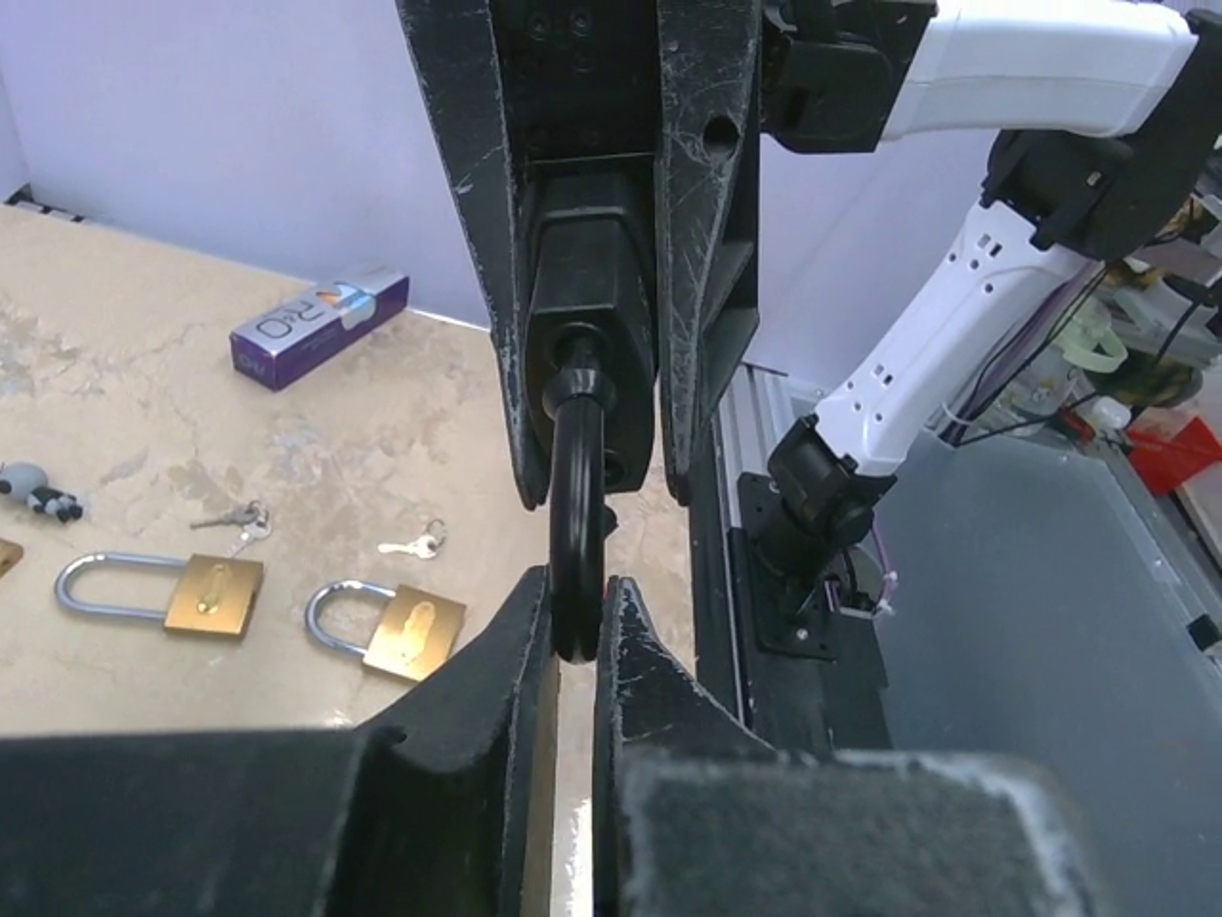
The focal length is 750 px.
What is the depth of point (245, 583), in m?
0.489
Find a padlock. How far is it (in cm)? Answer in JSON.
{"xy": [214, 597], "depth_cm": 47.7}
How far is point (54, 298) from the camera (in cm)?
63.8
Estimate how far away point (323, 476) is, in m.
0.589
